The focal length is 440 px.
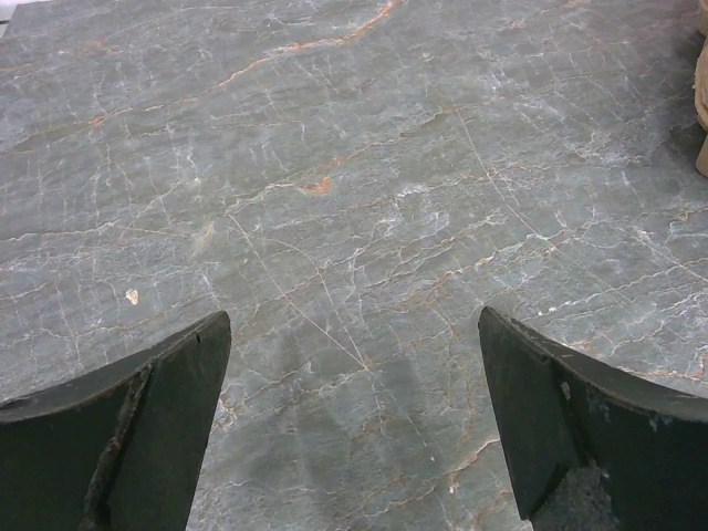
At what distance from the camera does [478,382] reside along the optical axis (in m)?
0.210

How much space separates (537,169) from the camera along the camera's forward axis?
275 millimetres

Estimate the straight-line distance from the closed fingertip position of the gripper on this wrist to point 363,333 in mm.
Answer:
77

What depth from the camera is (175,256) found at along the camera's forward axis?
0.832 ft

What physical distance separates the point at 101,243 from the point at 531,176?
26.8cm

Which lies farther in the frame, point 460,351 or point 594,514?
point 460,351

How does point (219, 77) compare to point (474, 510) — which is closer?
point (474, 510)

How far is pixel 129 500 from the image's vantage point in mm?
84

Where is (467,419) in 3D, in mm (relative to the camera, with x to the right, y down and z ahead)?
(50, 71, 201)

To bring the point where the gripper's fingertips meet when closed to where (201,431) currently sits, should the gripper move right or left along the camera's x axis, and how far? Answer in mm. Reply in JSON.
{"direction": "left", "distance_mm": 43}

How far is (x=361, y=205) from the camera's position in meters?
0.266

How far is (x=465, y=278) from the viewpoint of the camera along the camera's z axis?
9.38 inches

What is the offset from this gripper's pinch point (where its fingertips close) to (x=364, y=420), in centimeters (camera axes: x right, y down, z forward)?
(0.4, 5.4, 5.4)

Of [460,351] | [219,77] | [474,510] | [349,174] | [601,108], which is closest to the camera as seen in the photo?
[474,510]

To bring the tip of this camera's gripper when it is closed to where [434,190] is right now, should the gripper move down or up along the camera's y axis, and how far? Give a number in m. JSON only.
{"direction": "up", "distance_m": 0.066}

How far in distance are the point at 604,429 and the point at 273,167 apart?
0.820ft

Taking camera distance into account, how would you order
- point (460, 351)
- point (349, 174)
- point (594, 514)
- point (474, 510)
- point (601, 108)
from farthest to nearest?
1. point (601, 108)
2. point (349, 174)
3. point (460, 351)
4. point (474, 510)
5. point (594, 514)

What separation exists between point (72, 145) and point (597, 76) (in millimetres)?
382

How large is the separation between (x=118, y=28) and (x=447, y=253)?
0.352 metres

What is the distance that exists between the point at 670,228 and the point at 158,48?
15.61 inches

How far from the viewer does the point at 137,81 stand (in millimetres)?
336

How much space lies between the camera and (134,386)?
0.284ft

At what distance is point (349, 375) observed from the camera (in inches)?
8.43

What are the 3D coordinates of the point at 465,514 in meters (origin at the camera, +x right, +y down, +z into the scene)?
(0.044, 0.105, 0.182)

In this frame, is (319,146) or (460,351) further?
(319,146)

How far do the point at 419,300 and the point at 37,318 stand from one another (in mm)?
211

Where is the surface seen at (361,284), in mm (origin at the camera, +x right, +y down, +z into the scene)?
(1, 10, 239)
